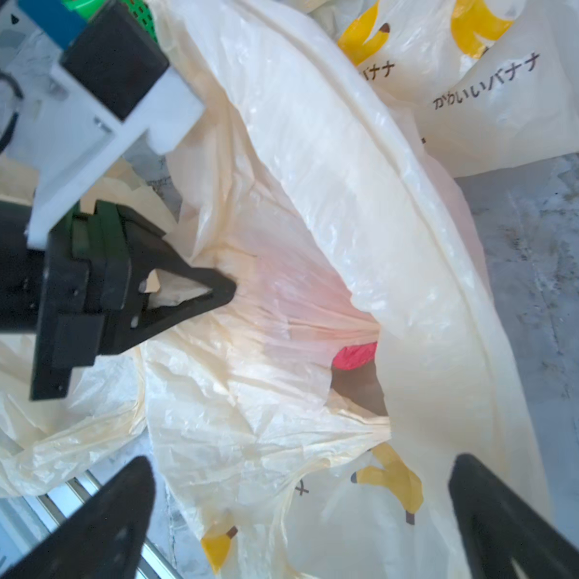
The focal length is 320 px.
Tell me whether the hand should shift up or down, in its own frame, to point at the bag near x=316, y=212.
You'd move up.
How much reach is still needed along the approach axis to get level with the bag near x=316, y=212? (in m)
Still 0.070 m.
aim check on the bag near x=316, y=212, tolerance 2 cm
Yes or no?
no
